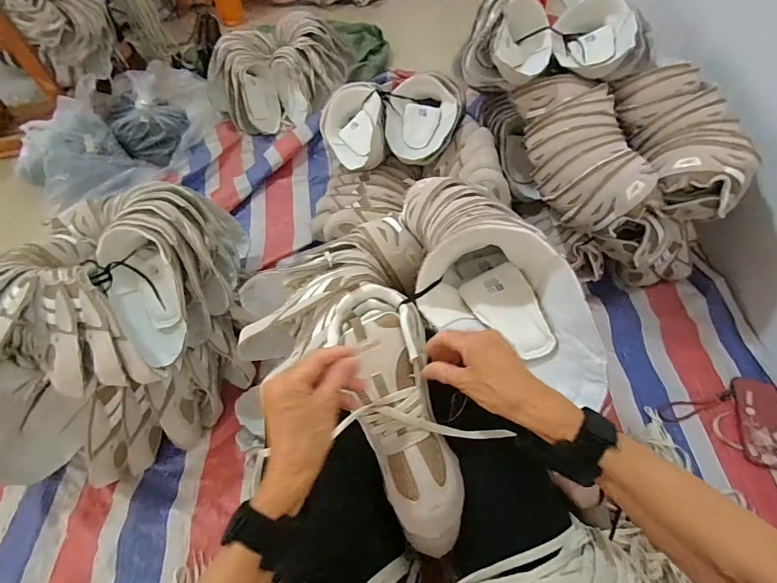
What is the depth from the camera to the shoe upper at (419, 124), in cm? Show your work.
Edge pixels: (423, 72), (423, 165)
Physical span parallel to the image plane ≈ 22.6 cm
Apparent span = 165 - 72 = 93 px
Focal length ≈ 390 px
Depth = focal length · physical span / apparent span = 390 · 22.6 / 93 = 94.8 cm
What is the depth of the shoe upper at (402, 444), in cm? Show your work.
Edge pixels: (357, 288), (449, 551)
Physical span parallel to the image plane ≈ 29.1 cm
Apparent span = √((449 - 357)² + (551 - 288)²) = 279 px
Depth = focal length · physical span / apparent span = 390 · 29.1 / 279 = 40.7 cm
